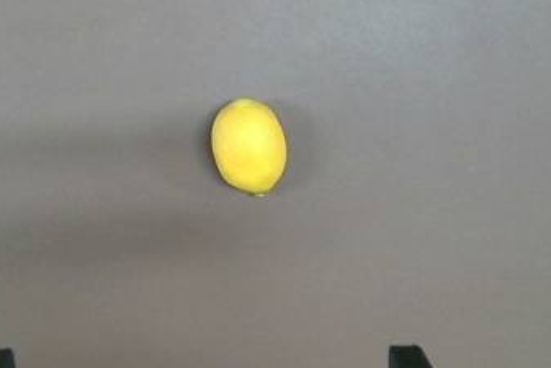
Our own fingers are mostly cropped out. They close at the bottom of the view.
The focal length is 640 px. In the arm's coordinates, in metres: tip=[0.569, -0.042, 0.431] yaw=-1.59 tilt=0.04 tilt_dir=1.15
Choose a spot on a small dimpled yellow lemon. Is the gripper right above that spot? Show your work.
Small dimpled yellow lemon: at (249, 144)
Spot straight below the gripper: (247, 149)
Gap right in the picture ≈ 0.002 m
Gap up in the picture ≈ 0.004 m
Picture right, in the arm's axes = (cos(yaw), sin(yaw)) = (cos(-1.59), sin(-1.59)) = (-0.019, -1.000)
Picture up, in the arm's axes = (-sin(yaw), cos(yaw)) = (1.000, -0.019)
Move = gap right * picture right + gap up * picture up = 0.002 * (-0.019, -1.000) + 0.004 * (1.000, -0.019) = (0.004, -0.002) m
Target = tip + move = (0.569, -0.042) + (0.004, -0.002) = (0.573, -0.044) m
Length of the move = sqrt(0.004^2 + (-0.002)^2) = 0.004 m
Lined up (within 0.02 m)? 0.004 < 0.02, so yes
